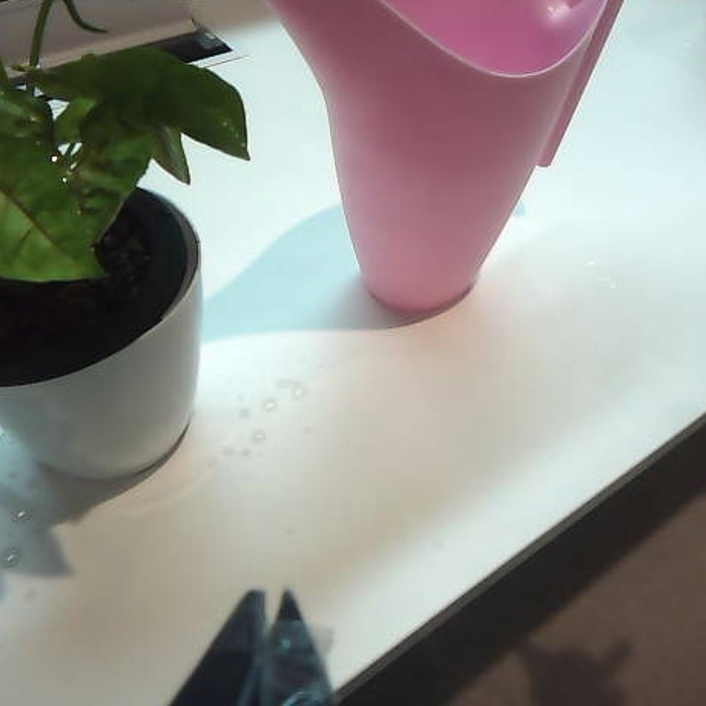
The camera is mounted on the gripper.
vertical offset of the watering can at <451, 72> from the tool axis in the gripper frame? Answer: 3.3 centimetres up
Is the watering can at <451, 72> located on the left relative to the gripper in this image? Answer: no
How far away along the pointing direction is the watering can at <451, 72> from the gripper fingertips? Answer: 26.4 centimetres
